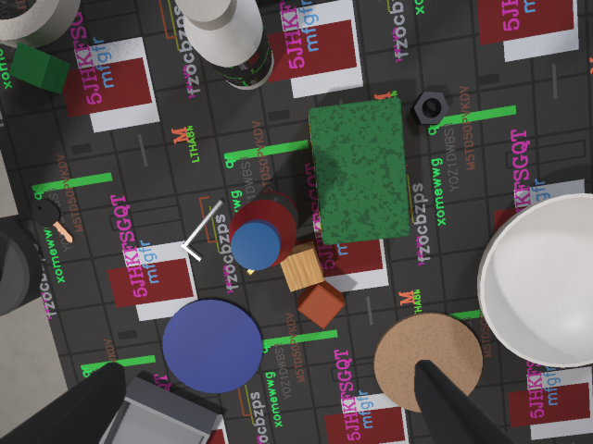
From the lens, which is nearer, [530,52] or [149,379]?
[530,52]

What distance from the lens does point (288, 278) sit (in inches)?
12.78

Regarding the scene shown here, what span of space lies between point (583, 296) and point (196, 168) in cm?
37.1

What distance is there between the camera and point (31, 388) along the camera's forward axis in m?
1.268

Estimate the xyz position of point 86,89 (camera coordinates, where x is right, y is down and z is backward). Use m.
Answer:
(-0.186, -0.118, -0.333)

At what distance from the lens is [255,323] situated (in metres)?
0.362

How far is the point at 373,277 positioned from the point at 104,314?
0.263 m

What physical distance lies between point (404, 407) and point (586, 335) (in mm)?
175

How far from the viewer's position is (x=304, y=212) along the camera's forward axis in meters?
0.346

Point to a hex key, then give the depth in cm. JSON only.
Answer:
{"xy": [199, 229], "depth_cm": 34.7}

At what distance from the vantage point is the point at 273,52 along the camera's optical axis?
32.4 cm

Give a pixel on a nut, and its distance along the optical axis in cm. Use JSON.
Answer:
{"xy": [438, 104], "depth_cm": 31.9}

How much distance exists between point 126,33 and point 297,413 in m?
0.389

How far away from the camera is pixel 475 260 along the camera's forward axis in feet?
1.144

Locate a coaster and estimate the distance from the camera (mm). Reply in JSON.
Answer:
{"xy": [212, 345], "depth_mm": 365}

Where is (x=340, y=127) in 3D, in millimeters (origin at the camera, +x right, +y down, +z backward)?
(35, -75, -296)

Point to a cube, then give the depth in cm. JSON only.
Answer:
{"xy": [302, 267], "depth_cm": 32.3}

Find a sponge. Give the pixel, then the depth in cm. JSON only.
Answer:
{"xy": [359, 170], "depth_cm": 30.1}

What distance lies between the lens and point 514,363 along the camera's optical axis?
364 mm

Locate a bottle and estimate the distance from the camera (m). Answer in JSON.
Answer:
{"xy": [262, 232], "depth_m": 0.228}

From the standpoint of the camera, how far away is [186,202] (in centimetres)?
34.7

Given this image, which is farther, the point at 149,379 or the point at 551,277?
the point at 149,379

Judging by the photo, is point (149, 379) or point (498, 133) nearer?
point (498, 133)
